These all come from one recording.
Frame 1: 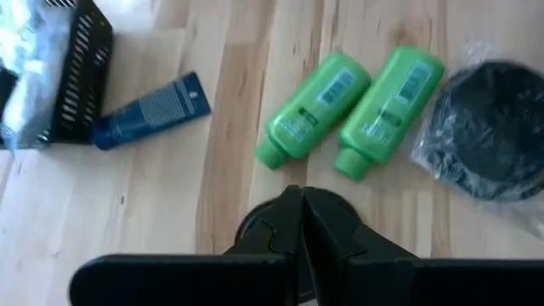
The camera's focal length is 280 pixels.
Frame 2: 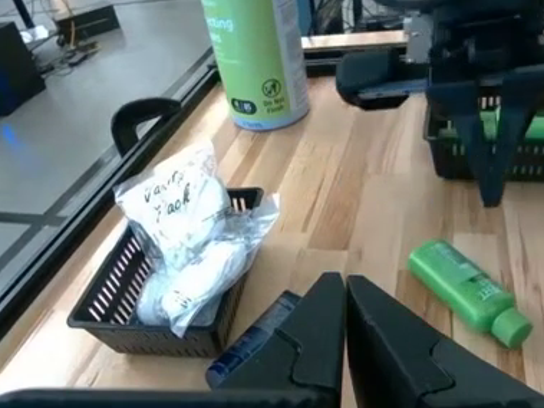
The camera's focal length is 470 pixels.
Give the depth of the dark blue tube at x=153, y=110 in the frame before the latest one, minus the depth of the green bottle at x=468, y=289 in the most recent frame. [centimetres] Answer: -9.1
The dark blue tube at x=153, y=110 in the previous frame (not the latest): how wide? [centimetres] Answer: 3.5
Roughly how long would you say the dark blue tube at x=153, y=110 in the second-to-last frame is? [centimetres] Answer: 10.5
